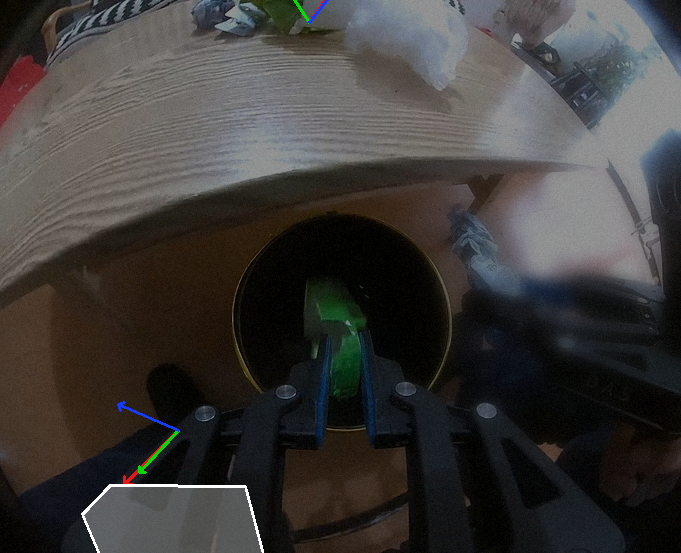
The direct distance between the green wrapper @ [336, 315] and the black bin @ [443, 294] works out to 208 millimetres.
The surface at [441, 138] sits 104 millimetres from the camera.
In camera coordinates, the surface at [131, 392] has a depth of 373 millimetres.
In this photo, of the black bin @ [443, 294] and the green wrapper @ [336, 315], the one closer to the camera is the green wrapper.
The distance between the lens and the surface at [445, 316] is 284 millimetres.
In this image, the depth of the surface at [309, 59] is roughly 112 millimetres.
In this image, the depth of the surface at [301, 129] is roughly 89 millimetres.
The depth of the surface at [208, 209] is 82 millimetres.
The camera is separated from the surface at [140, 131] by 76 millimetres.
